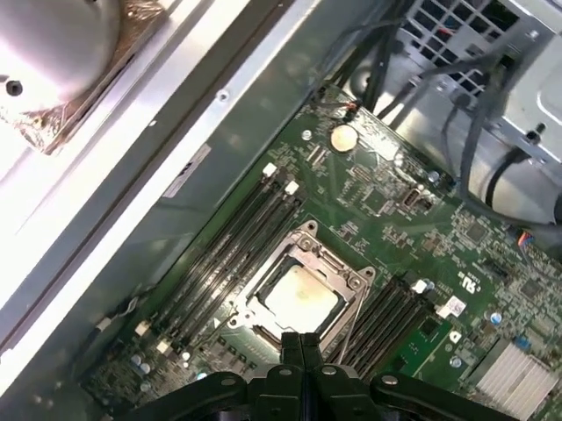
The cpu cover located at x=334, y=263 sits twenty-six centimetres from the camera.
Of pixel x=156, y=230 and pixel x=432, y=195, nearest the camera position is pixel x=156, y=230.
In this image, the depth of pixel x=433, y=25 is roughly twenty-four centimetres.
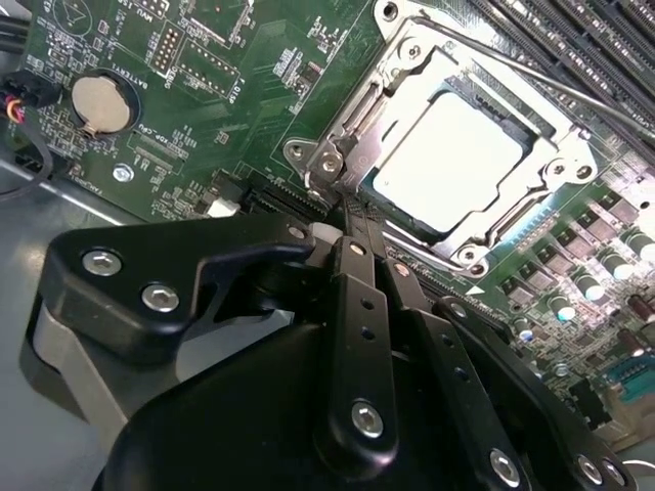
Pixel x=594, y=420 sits twenty centimetres from the camera.
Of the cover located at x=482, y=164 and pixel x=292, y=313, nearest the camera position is pixel x=292, y=313.
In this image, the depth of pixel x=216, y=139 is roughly fifteen centimetres.
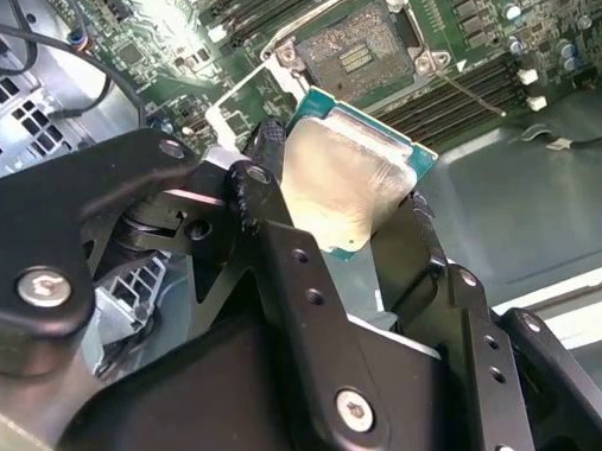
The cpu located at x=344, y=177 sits fourteen centimetres from the camera.
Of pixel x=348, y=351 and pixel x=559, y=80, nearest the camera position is pixel x=348, y=351.
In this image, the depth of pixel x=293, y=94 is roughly twenty-nine centimetres.
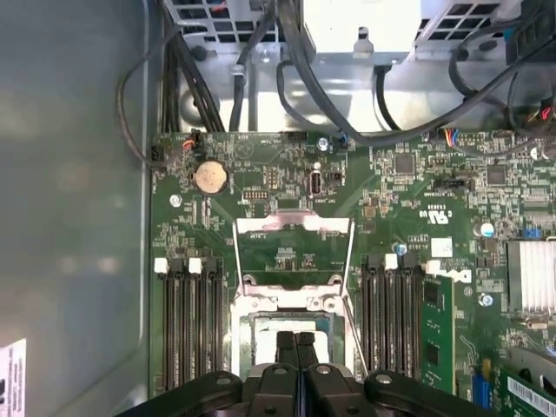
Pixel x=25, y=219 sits twelve centimetres from the camera.
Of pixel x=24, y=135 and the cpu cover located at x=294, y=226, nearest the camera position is pixel x=24, y=135.
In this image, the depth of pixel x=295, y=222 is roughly twenty-two centimetres.
